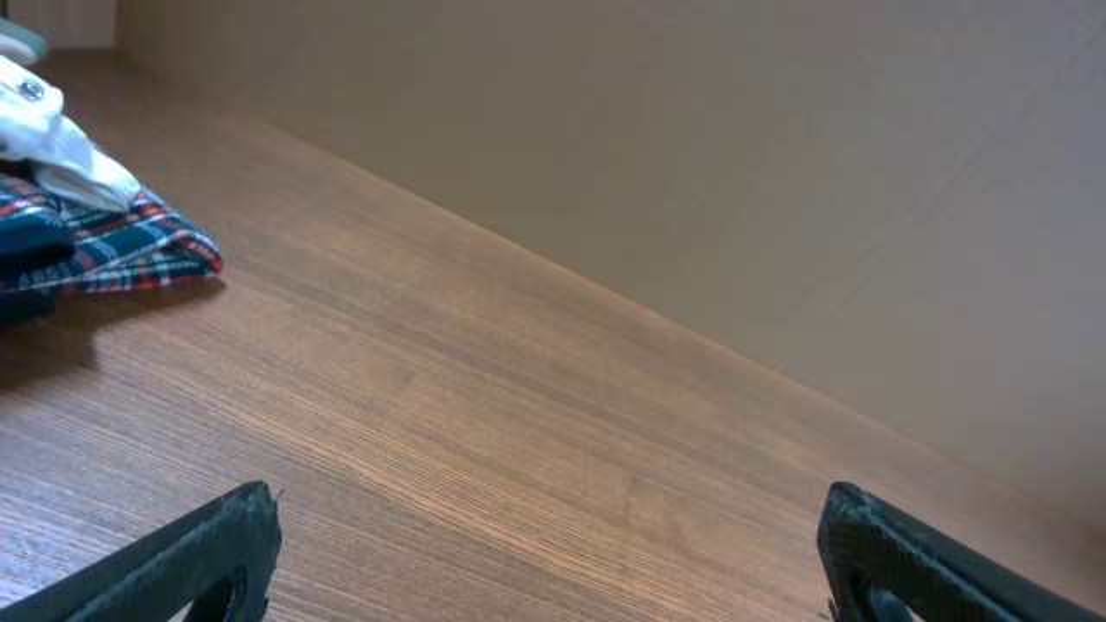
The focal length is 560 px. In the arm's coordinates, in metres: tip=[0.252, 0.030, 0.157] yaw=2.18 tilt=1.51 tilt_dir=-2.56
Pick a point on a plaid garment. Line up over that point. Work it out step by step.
Plaid garment: at (144, 251)
Going straight down, the gripper lands: below the picture
Gap right in the picture ≈ -0.191 m
Gap up in the picture ≈ 0.226 m
Picture right, in the arm's axes = (cos(yaw), sin(yaw)) = (cos(2.18), sin(2.18)) = (-0.572, 0.820)
Picture up, in the arm's axes = (-sin(yaw), cos(yaw)) = (-0.820, -0.572)
Move = gap right × picture right + gap up × picture up = -0.191 × (-0.572, 0.820) + 0.226 × (-0.820, -0.572) = (-0.076, -0.286) m
New position = tip + move = (0.252, 0.030) + (-0.076, -0.286) = (0.176, -0.256) m
Length of the move = √((-0.076)² + (-0.286)²) = 0.296 m
Lined up before the move (within 0.02 m)? 0.296 ≥ 0.02, so no
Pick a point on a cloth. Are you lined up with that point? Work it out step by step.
Cloth: at (44, 139)
Going straight down, the gripper lands: below the picture
Gap right in the picture ≈ -0.228 m
Gap up in the picture ≈ 0.206 m
Picture right, in the arm's axes = (cos(yaw), sin(yaw)) = (cos(2.18), sin(2.18)) = (-0.572, 0.820)
Picture up, in the arm's axes = (-sin(yaw), cos(yaw)) = (-0.820, -0.572)
Move = gap right × picture right + gap up × picture up = -0.228 × (-0.572, 0.820) + 0.206 × (-0.820, -0.572) = (-0.039, -0.305) m
New position = tip + move = (0.252, 0.030) + (-0.039, -0.305) = (0.213, -0.275) m
Length of the move = √((-0.039)² + (-0.305)²) = 0.307 m
Lined up (within 0.02 m)? 0.307 ≥ 0.02, so no
